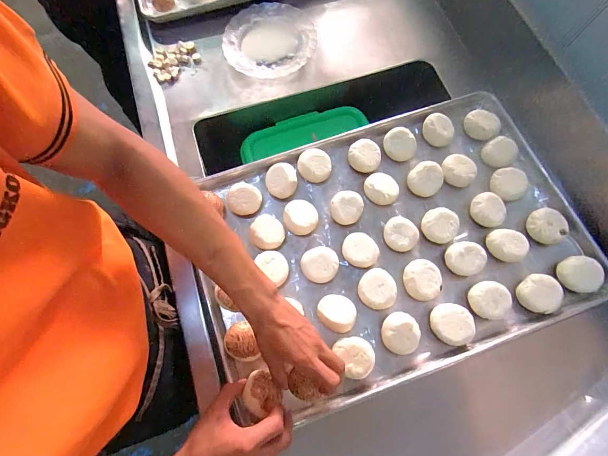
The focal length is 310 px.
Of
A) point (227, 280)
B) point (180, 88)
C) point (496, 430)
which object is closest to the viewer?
point (227, 280)

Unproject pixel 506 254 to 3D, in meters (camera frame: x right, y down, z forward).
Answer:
(0.318, 0.042, 0.511)

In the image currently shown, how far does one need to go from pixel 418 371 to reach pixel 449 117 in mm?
457

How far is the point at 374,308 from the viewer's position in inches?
18.91

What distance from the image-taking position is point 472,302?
0.488 meters

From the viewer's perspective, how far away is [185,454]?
343 mm

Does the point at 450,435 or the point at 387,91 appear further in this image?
the point at 387,91

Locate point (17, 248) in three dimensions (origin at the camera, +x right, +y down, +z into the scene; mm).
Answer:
(-203, 15, 213)

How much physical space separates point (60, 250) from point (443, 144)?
0.602 metres

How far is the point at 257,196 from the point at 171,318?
0.229m

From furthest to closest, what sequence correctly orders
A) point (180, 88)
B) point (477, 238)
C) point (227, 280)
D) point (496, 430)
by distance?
point (180, 88), point (477, 238), point (496, 430), point (227, 280)

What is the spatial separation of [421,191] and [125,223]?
0.495m

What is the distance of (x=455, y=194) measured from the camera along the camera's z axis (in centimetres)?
57.0

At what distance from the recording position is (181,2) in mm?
655

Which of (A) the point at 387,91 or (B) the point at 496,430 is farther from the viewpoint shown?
(A) the point at 387,91

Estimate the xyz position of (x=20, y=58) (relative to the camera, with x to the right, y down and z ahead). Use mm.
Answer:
(-195, -117, 207)

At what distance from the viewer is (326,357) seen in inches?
15.33

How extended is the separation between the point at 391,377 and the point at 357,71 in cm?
56.8

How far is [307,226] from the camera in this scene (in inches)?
20.10

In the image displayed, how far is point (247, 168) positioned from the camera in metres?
0.542

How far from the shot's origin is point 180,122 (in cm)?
60.1

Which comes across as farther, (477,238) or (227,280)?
(477,238)

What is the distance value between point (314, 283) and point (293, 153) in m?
0.228
